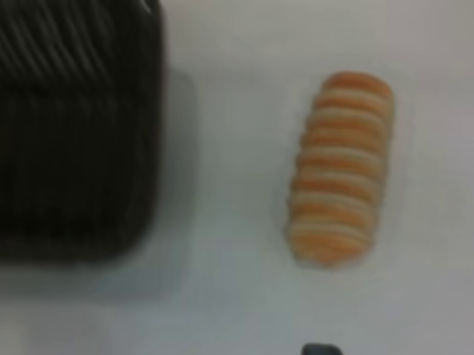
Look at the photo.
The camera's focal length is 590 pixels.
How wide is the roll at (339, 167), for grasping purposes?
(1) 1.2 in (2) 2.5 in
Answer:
2
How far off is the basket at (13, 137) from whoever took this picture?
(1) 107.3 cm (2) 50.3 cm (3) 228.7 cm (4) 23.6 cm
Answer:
2
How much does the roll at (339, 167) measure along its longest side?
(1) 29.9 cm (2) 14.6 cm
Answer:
2
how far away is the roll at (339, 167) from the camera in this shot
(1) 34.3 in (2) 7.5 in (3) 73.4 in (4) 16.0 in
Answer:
4
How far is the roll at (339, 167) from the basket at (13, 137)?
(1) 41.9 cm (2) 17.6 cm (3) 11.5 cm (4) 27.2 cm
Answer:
4
